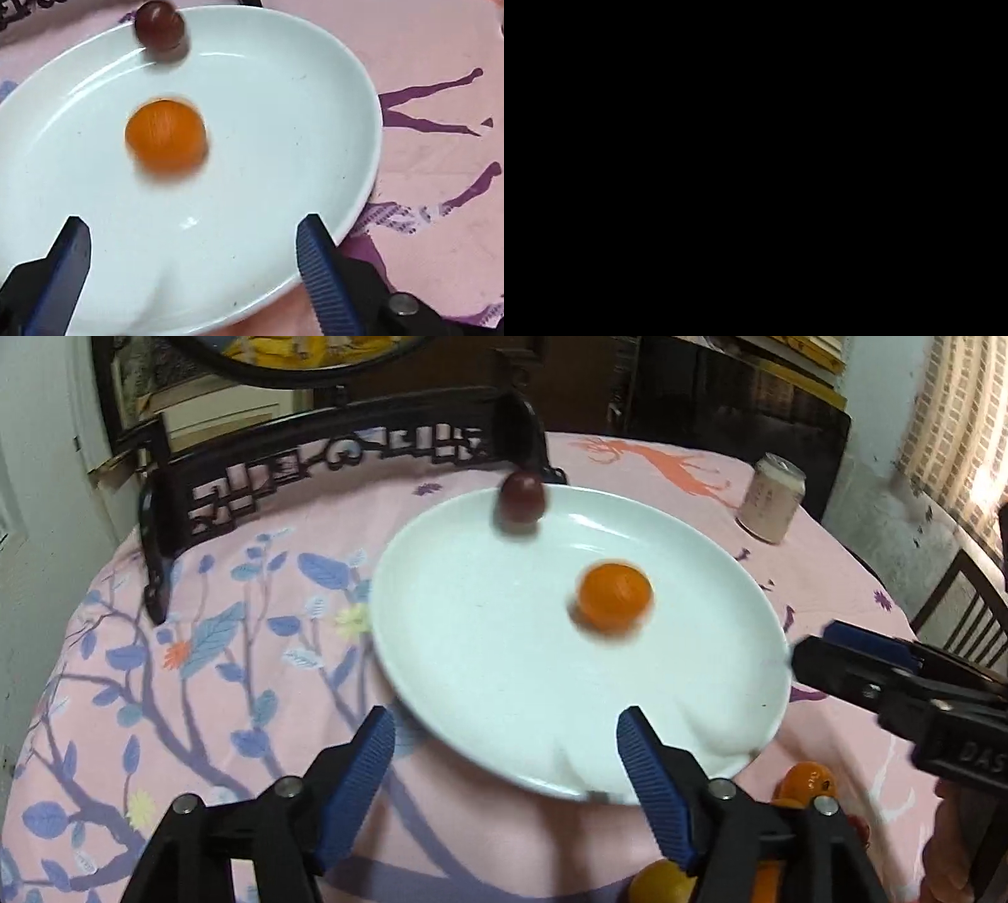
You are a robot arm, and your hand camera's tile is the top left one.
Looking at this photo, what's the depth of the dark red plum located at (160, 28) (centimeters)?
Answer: I'd say 29.3cm.
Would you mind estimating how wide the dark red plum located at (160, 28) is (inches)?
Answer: Probably around 1.6in.
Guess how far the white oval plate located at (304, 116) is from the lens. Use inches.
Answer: Somewhere near 9.5in.
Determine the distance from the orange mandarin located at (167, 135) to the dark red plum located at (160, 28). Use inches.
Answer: approx 4.0in
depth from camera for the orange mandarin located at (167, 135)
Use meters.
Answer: Around 0.224m.
